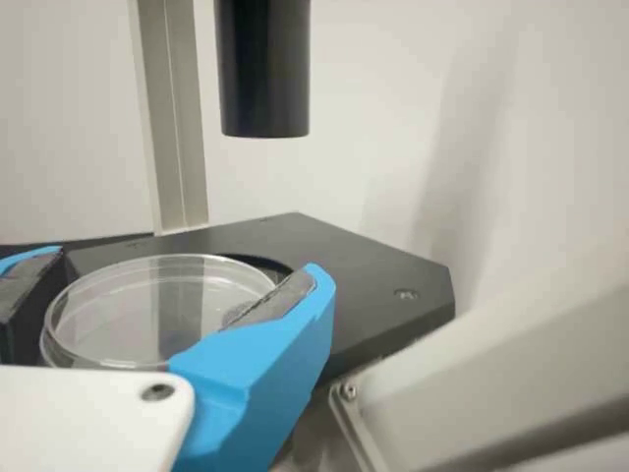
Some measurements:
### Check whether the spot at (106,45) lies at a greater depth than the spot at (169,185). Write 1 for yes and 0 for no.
1

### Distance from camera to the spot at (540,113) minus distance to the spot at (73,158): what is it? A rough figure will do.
-554 mm

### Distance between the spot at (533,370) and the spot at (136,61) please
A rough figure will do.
327 mm

